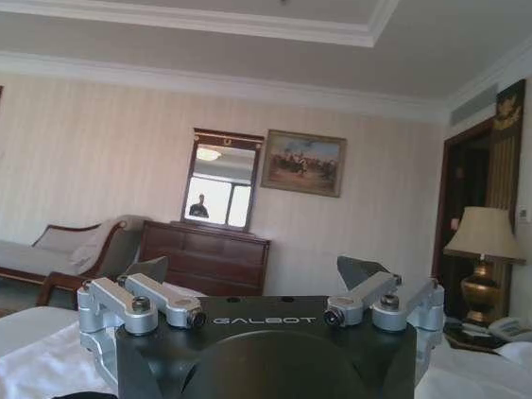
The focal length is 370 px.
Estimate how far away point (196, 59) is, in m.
3.557
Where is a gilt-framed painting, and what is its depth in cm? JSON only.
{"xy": [303, 164], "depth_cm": 372.9}
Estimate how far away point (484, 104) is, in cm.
298.2
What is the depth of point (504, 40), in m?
2.538
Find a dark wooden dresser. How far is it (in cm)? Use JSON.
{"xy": [214, 261], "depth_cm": 323.8}
